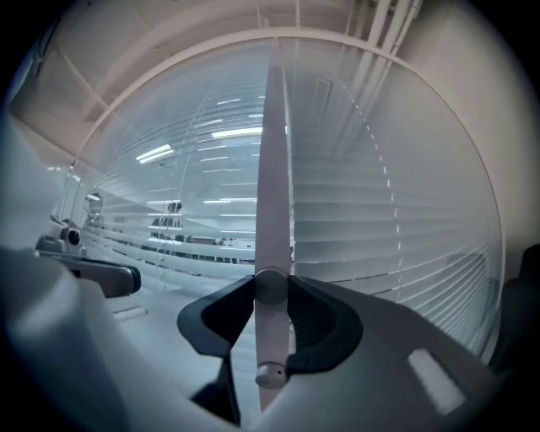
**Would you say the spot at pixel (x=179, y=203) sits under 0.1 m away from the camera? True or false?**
false

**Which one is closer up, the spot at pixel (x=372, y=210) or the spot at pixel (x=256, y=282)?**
the spot at pixel (x=256, y=282)

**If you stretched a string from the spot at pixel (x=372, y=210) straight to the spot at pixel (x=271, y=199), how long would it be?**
about 0.136 m

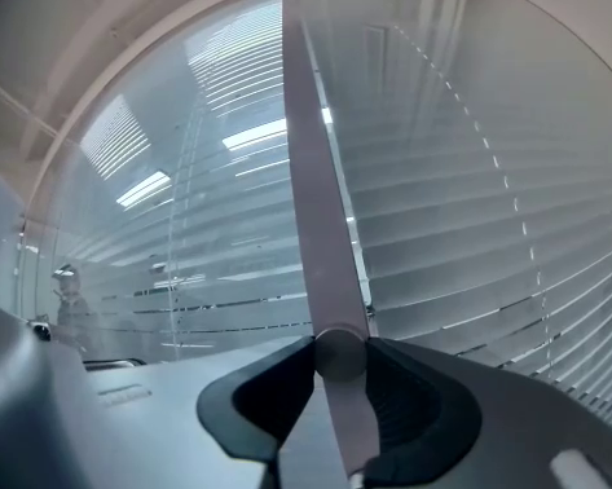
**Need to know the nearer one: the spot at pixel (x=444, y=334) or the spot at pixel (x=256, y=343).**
the spot at pixel (x=444, y=334)

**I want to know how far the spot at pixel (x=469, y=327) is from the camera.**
about 0.105 m

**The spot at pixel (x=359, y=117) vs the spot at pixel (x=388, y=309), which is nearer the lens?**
the spot at pixel (x=388, y=309)

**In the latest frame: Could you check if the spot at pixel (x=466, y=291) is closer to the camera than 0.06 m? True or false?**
false

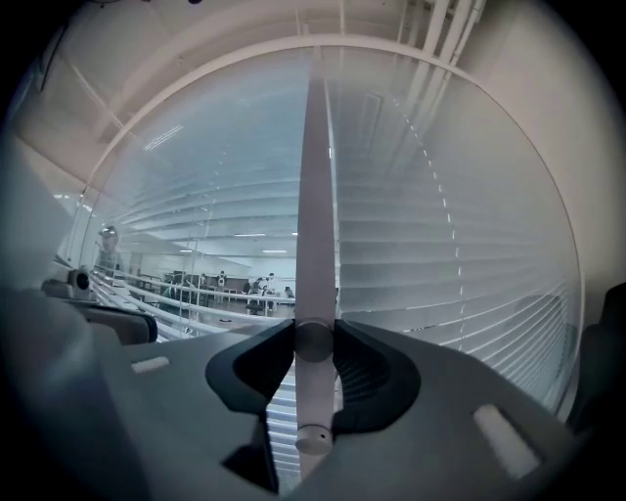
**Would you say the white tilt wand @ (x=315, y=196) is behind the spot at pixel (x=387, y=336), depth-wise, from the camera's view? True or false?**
true

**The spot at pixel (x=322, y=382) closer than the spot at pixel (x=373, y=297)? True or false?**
true

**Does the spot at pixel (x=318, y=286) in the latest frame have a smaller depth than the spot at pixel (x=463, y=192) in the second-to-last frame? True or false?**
true

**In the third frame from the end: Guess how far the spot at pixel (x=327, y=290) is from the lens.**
about 0.064 m

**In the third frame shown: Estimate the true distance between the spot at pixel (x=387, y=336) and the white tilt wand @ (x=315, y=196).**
about 0.108 m

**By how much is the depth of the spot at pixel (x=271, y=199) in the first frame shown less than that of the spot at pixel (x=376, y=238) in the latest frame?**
0.035 m

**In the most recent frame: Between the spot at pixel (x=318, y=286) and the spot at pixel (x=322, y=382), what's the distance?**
about 0.079 m

